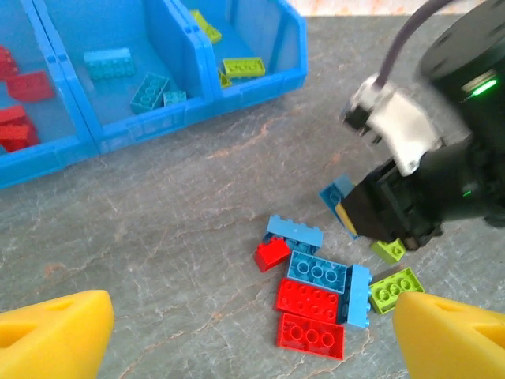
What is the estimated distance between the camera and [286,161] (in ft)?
1.427

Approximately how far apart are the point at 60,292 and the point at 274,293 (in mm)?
223

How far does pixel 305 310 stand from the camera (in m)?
0.321

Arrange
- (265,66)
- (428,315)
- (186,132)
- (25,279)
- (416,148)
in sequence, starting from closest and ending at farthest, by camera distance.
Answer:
(428,315)
(416,148)
(25,279)
(186,132)
(265,66)

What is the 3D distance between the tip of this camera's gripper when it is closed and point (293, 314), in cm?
25.1

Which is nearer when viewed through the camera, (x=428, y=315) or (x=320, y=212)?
(x=428, y=315)

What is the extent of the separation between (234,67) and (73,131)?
25.6 centimetres

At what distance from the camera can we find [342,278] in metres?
0.342

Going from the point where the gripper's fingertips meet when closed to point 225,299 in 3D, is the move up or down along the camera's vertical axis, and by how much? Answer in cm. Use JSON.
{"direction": "down", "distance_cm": 8.3}

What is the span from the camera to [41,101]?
423 millimetres

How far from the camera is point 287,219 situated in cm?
35.9

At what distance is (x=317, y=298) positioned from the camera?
325 mm

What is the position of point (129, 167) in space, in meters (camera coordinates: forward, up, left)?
(0.397, 0.030, 0.153)

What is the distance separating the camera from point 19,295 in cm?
30.8

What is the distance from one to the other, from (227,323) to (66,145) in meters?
0.257

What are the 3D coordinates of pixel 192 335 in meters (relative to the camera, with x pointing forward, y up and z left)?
(0.312, -0.147, 0.056)

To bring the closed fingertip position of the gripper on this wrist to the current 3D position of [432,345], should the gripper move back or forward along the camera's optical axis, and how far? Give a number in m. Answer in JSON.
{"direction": "back", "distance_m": 0.017}

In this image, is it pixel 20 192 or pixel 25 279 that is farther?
pixel 20 192

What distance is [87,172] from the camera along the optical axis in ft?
1.264

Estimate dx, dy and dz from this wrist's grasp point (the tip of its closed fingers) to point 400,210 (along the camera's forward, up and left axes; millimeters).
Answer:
(136, 19, -111)

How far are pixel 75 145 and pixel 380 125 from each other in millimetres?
309

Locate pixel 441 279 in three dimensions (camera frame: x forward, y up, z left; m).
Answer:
(0.379, -0.110, -0.239)

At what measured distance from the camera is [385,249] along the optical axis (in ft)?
1.208

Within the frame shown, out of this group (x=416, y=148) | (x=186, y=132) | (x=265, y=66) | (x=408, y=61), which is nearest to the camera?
(x=416, y=148)

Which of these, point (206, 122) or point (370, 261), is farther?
point (206, 122)

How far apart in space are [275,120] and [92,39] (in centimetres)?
31.1

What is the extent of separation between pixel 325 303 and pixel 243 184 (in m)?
0.175
